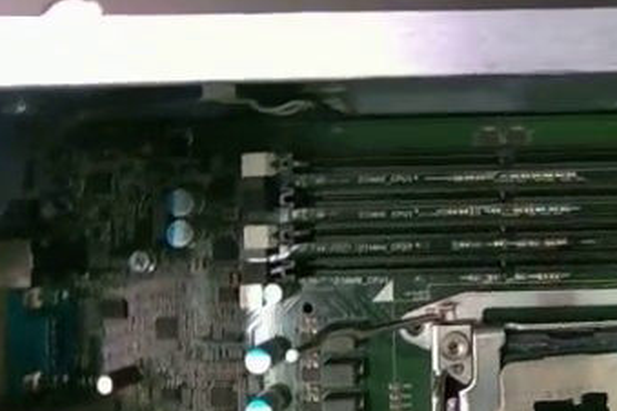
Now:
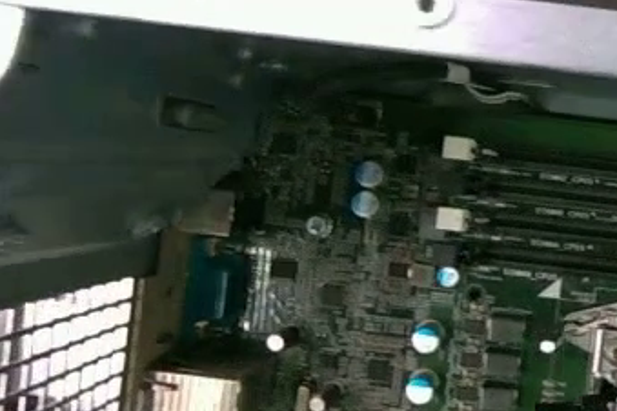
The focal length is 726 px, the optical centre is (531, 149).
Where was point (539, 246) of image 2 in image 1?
[367, 250]
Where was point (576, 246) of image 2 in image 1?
[403, 245]
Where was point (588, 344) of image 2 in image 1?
[427, 342]
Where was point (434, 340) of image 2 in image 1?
[266, 359]
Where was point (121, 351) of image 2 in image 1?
out of view
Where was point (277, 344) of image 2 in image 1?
[106, 386]
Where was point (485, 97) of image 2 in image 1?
[270, 110]
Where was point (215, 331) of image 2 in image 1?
[50, 382]
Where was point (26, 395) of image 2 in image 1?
out of view
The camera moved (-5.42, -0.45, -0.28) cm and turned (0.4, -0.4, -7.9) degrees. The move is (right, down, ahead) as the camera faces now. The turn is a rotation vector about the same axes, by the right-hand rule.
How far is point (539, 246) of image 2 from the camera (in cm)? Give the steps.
Same point in image 1: (367, 250)
Lens distortion: small
Without the rotation = (367, 250) rotated by (-0.4, 0.4, 7.9) degrees = (360, 232)
Shift in x = 360 - 539 = -179 px
Pixels from centre = 360 - 531 = -171 px
Depth = (focal length * move right - pixels from centre * move ahead) / shift = (726 * (-5.42) - (-171) * (-0.28)) / (-179) = (-3934.92 - 47.88) / (-179) = -3982.8 / (-179) = 22.3 cm
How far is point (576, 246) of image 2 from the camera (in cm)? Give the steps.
Same point in image 1: (403, 245)
Lens distortion: small
Without the rotation = (403, 245) rotated by (-0.4, 0.4, 7.9) degrees = (396, 232)
Shift in x = 396 - 576 = -180 px
Pixels from centre = 396 - 531 = -135 px
Depth = (focal length * move right - pixels from centre * move ahead) / shift = (726 * (-5.42) - (-135) * (-0.28)) / (-180) = (-3934.92 - 37.8) / (-180) = -3972.72 / (-180) = 22.1 cm
